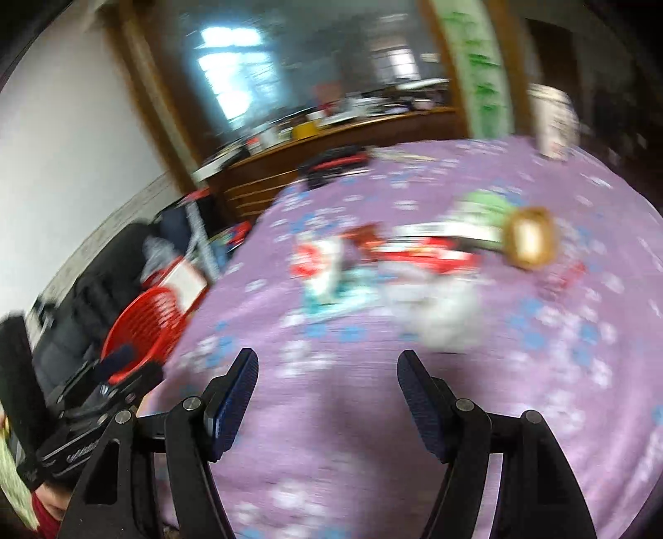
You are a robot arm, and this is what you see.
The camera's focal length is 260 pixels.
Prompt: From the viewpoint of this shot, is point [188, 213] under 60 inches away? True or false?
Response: true

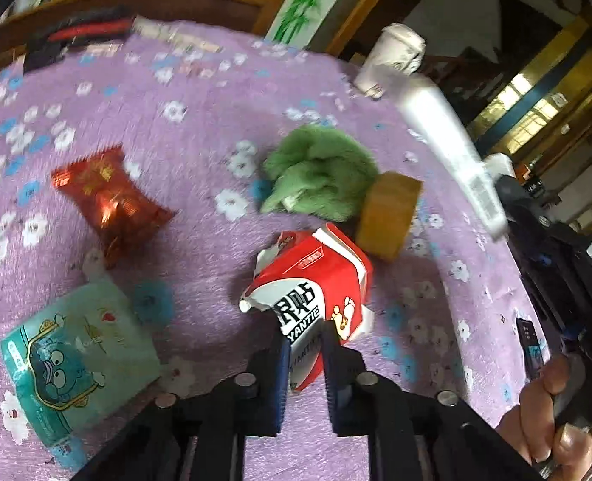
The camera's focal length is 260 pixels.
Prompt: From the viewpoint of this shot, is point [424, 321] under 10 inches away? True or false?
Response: true

